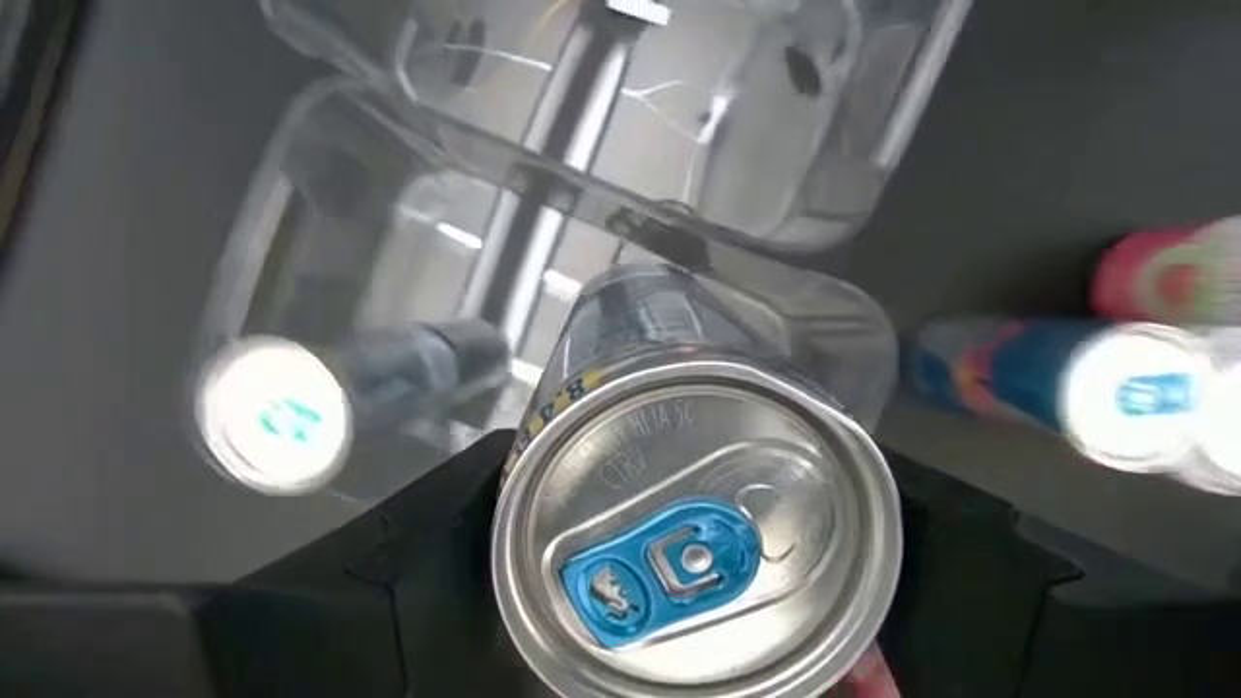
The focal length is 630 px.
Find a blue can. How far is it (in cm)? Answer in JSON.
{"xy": [1092, 379], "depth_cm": 21.1}
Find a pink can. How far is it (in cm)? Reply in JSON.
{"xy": [1170, 270], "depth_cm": 29.3}
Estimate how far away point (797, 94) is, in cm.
33.5
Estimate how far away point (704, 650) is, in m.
0.08
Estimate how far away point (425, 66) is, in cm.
34.1
